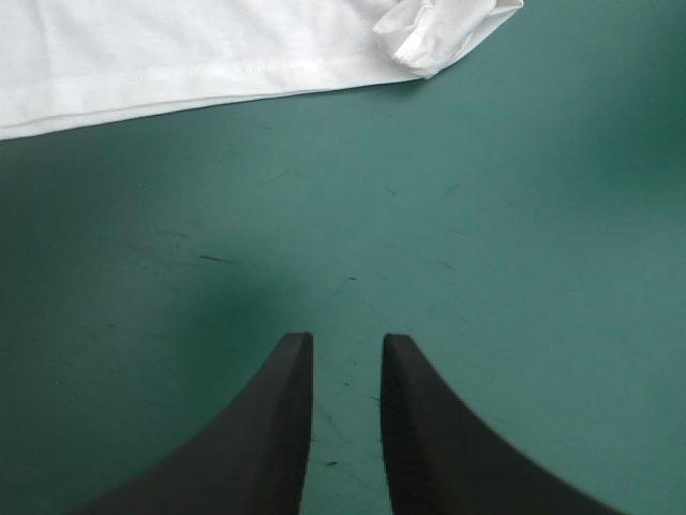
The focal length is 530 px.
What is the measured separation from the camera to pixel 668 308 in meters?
0.344

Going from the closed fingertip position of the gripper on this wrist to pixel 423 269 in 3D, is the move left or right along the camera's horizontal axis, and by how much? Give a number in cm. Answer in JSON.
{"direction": "right", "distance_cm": 4.7}

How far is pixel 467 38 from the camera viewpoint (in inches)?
11.99

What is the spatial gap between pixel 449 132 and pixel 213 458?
27.8 centimetres

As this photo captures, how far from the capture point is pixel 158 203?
0.280 metres

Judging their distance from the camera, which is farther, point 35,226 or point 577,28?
point 577,28

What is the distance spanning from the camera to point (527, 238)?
0.327m

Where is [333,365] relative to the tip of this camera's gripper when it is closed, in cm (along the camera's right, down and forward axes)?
(-0.6, 4.1, 17.2)

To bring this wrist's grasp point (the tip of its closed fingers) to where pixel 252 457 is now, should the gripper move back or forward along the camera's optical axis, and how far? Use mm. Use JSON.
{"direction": "back", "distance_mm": 51}

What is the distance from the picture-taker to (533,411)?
320 mm

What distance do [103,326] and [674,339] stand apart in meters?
0.343

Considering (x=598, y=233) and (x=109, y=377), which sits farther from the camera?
(x=598, y=233)

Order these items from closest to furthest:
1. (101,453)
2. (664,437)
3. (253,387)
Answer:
(253,387) < (101,453) < (664,437)

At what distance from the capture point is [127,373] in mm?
270

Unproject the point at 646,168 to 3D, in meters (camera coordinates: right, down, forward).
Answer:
(0.199, -0.042, 0.349)

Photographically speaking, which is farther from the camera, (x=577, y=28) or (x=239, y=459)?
(x=577, y=28)

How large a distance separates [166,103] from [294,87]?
0.229 feet

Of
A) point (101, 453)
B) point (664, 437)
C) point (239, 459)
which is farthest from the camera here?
point (664, 437)

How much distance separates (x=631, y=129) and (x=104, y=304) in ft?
1.102

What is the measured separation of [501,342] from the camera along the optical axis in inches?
12.51

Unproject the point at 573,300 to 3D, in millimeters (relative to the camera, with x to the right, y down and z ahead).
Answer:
(144, 42, 330)

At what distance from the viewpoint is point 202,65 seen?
0.290 m

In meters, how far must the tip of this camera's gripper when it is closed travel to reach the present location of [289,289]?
0.172

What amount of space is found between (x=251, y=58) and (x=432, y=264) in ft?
0.512

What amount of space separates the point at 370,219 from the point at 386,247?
0.019 m

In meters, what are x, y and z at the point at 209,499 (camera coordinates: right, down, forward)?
(-0.015, 0.030, 0.061)

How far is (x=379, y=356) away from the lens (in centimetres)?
30.1
